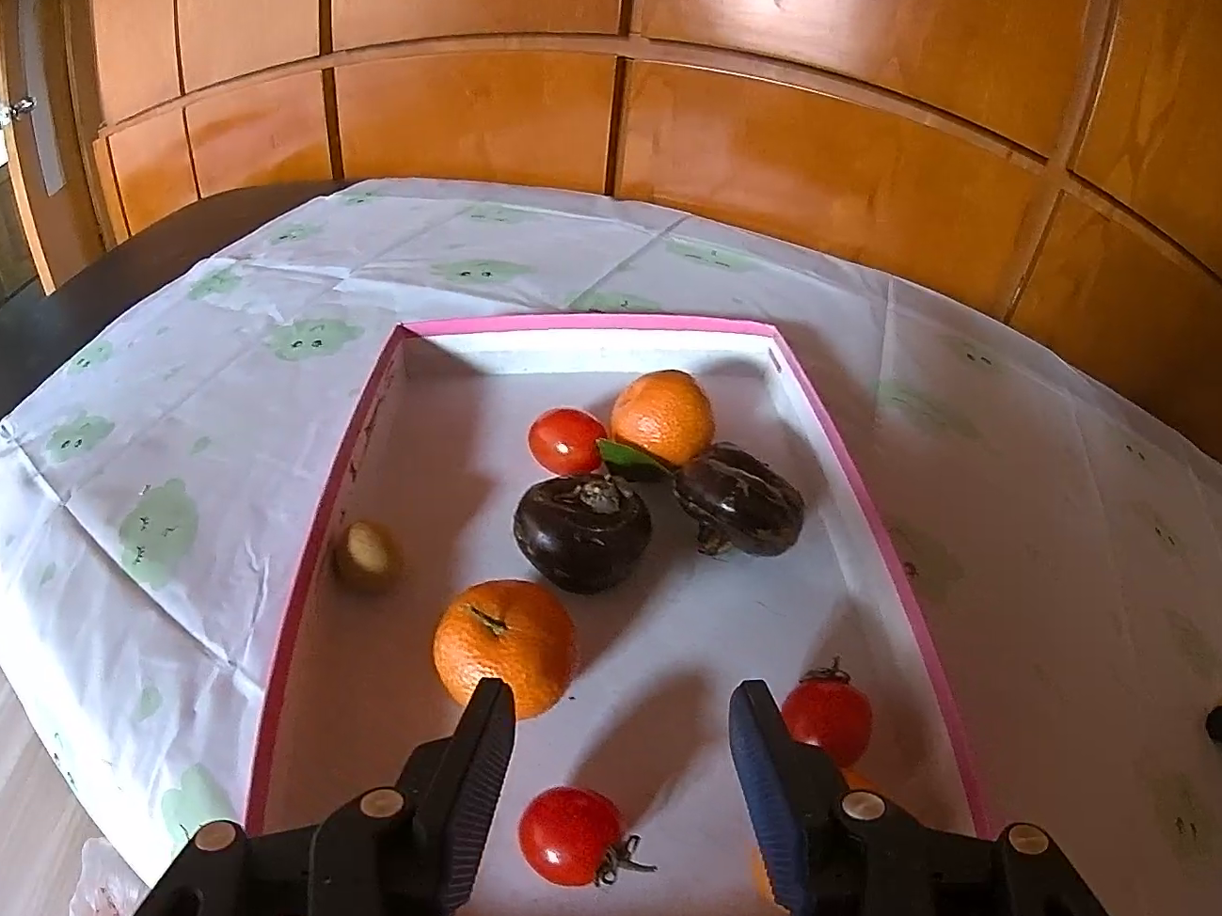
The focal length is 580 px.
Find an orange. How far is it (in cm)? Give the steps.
Pixel: (500, 629)
Edges: (435, 629), (576, 661)
Apparent span = √((576 − 435)² + (661 − 629)²) = 145 px
Physical span ≈ 3.8 cm
Depth = focal length × physical span ÷ apparent span = 580 × 3.8 ÷ 145 = 15.2 cm
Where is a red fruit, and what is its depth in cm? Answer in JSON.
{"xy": [824, 714], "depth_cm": 14.6}
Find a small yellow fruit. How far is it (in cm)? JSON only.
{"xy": [370, 565], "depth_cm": 16.9}
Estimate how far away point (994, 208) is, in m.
0.35
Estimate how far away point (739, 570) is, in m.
0.20
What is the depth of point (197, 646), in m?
0.16
